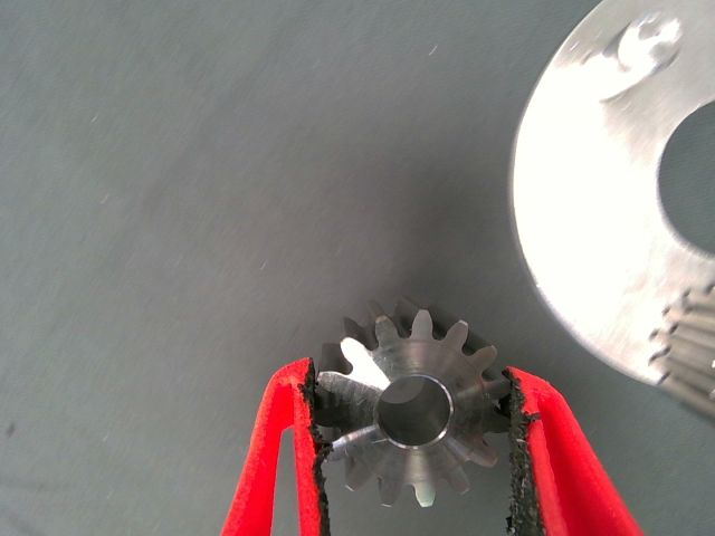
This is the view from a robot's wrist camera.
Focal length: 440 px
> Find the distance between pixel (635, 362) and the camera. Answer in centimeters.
That's 14.3 centimeters.
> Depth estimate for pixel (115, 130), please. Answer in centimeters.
It's about 14.0 centimeters away.
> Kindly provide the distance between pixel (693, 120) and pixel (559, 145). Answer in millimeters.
Close to 46 millimeters.
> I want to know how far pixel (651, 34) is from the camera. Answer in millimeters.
Close to 129 millimeters.
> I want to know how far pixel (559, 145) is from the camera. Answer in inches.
Roughly 5.2 inches.
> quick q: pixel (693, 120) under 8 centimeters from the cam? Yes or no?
no
